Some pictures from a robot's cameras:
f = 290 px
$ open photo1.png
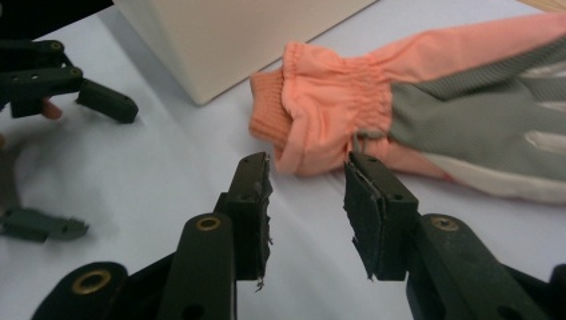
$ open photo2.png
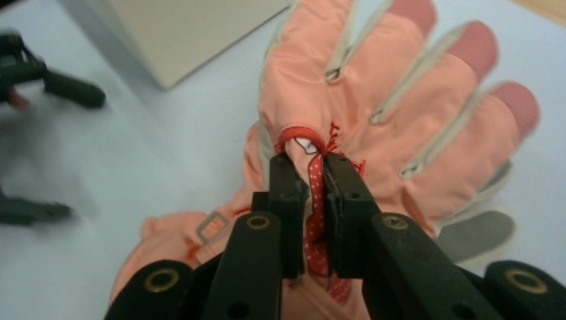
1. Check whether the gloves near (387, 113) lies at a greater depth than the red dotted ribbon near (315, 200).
Yes
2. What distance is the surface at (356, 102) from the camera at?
143 mm
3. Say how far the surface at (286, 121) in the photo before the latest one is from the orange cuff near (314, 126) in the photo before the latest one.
17 mm
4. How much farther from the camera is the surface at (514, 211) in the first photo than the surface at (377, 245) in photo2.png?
99 mm
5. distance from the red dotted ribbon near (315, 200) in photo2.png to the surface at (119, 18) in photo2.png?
175 mm
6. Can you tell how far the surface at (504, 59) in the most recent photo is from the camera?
229 mm
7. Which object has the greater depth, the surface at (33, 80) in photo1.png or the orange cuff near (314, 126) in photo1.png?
The surface at (33, 80) in photo1.png
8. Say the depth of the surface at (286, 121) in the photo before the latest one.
166 mm
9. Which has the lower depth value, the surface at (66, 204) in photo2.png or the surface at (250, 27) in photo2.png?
The surface at (66, 204) in photo2.png
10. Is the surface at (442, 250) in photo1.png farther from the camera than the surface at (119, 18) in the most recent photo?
No
